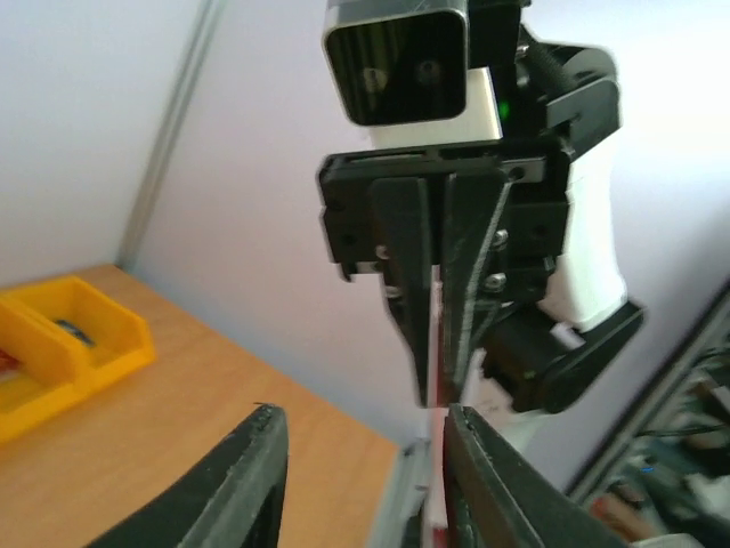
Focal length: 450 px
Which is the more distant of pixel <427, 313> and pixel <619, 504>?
pixel <619, 504>
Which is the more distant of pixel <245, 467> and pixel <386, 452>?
pixel <386, 452>
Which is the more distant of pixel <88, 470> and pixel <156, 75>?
pixel <156, 75>
